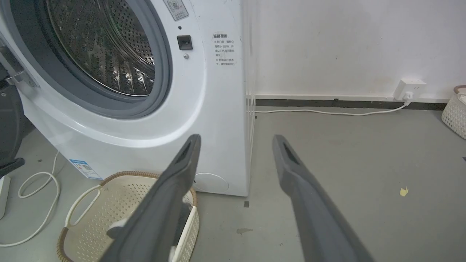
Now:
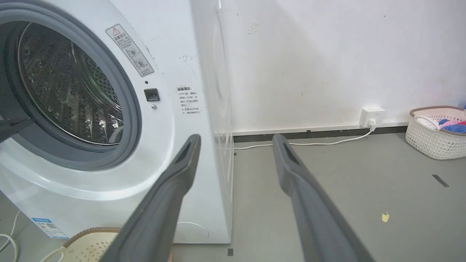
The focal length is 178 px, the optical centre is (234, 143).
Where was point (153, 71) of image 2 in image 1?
[187, 14]
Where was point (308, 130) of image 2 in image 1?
[335, 98]
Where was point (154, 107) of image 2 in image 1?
[186, 56]
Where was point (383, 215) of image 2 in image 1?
[402, 190]
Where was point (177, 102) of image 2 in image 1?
[212, 52]
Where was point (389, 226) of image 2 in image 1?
[405, 200]
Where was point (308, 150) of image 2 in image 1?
[333, 119]
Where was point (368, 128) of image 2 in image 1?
[402, 102]
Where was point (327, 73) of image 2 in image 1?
[369, 34]
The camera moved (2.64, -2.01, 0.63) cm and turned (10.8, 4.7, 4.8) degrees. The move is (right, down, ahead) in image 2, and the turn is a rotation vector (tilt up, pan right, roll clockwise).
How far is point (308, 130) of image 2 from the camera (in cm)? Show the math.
Match in image 1: (335, 98)
Lens distortion: small
Without the rotation = (335, 98) rotated by (-10.8, -4.7, -4.8) degrees = (311, 126)
Disparity in y = 126 − 130 = -4 px, too small to triangulate
Depth ≈ 97.3 cm
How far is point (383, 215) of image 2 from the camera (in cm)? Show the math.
Match in image 1: (402, 190)
Lens distortion: too large to triangulate
Depth ≈ 61.3 cm
